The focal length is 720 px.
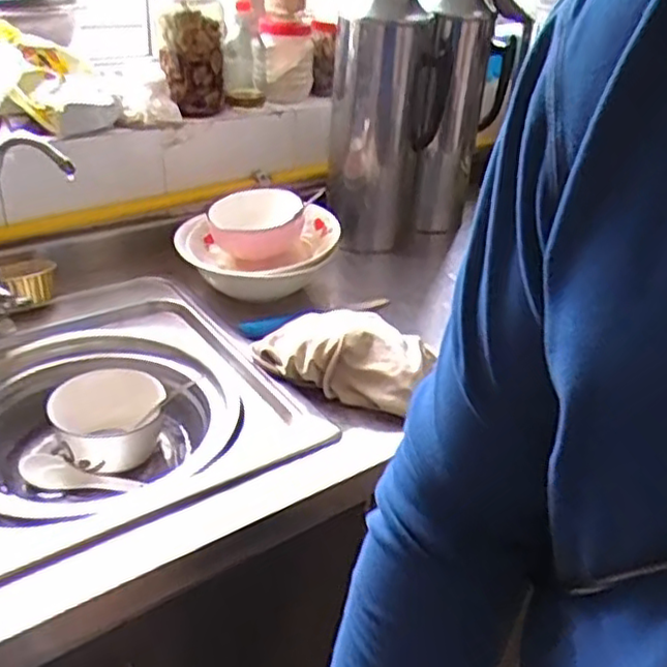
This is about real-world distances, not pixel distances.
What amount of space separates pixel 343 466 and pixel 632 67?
0.492m

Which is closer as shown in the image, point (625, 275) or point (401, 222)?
point (625, 275)

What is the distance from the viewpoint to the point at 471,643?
0.381 m

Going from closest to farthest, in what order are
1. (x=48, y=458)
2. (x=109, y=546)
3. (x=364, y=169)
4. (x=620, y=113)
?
(x=620, y=113)
(x=109, y=546)
(x=48, y=458)
(x=364, y=169)

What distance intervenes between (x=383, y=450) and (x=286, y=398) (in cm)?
11.4

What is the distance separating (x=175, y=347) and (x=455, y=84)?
0.562 m

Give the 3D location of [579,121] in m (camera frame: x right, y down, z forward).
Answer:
(0.080, -0.069, 0.232)

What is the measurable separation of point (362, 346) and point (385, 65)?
17.06 inches

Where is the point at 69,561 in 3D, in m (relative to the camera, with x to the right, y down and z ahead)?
(-0.195, 0.168, 0.545)

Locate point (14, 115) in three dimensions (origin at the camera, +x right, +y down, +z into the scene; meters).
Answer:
(-0.372, -0.255, 0.841)

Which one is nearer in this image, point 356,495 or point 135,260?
point 356,495

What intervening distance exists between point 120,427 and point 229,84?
532mm

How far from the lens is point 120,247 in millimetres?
965

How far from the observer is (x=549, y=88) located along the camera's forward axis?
0.246m

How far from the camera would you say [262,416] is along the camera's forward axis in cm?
71.8

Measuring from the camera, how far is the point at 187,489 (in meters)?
0.612

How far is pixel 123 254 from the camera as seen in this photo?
3.205ft

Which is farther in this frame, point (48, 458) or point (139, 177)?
point (139, 177)

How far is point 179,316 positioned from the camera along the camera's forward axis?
869 mm

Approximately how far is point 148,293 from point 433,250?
1.587 ft

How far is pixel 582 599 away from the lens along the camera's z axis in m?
0.295

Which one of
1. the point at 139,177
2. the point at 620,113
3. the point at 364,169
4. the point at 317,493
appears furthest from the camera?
the point at 364,169

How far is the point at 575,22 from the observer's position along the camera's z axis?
243 millimetres
